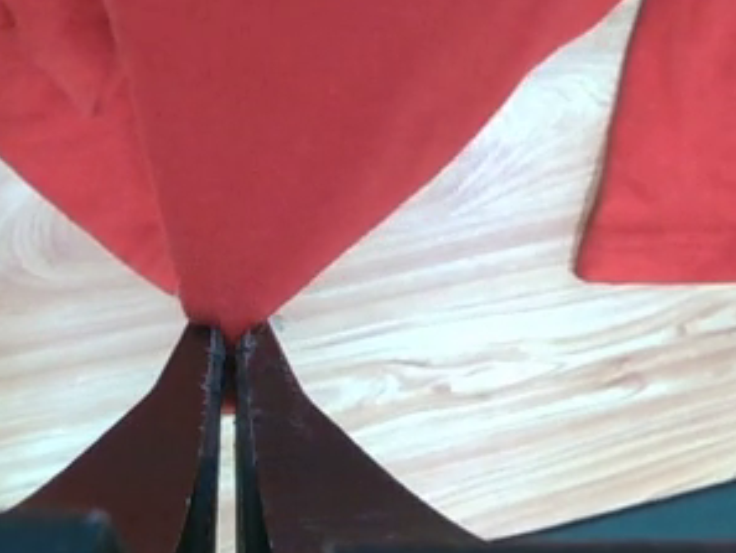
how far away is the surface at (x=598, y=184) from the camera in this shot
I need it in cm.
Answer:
34.9 cm
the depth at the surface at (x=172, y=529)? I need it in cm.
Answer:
7.2 cm
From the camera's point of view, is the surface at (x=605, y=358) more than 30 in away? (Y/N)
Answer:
N
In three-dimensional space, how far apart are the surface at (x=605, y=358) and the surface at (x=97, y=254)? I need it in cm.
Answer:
19.2 cm
